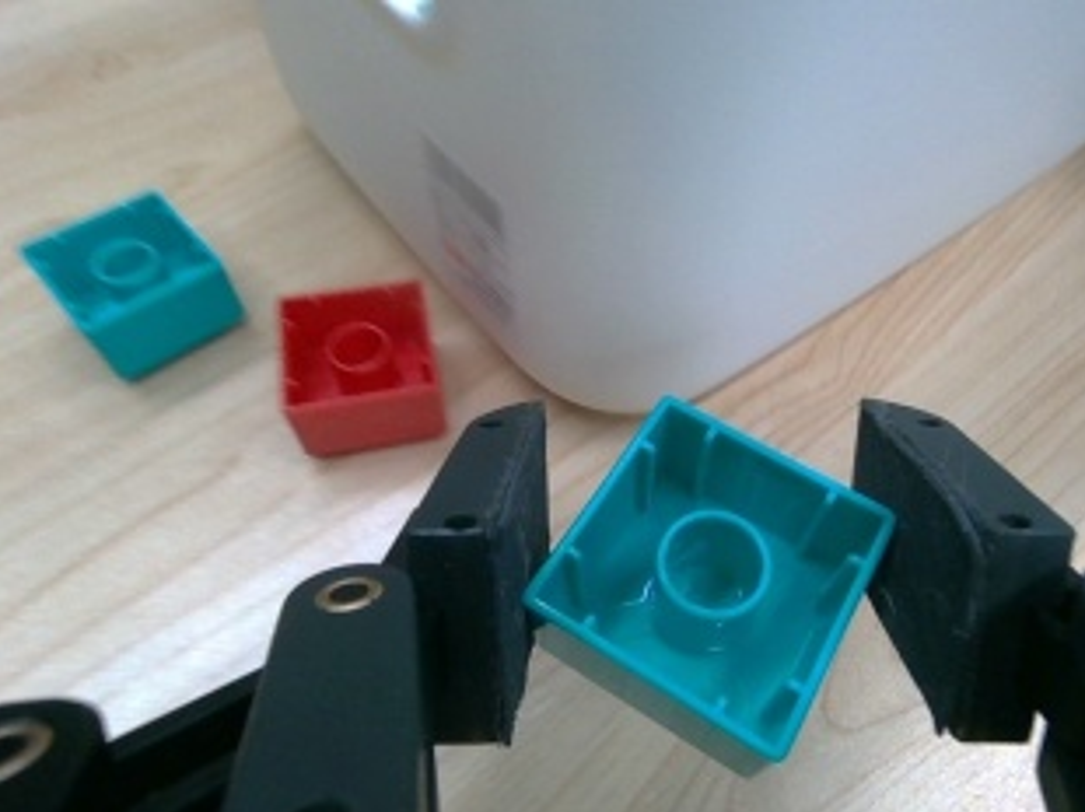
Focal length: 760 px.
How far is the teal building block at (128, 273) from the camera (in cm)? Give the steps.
True size ≈ 3.7 cm
Edges: (97, 214), (173, 356)
Size in the image = sqrt((173 - 97)^2 + (356 - 214)^2) = 161 px
Depth = focal length * true size / size in the image = 760 * 3.7 / 161 = 17.5 cm
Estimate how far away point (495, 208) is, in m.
0.13
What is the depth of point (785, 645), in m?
0.09
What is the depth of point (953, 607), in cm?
7.5
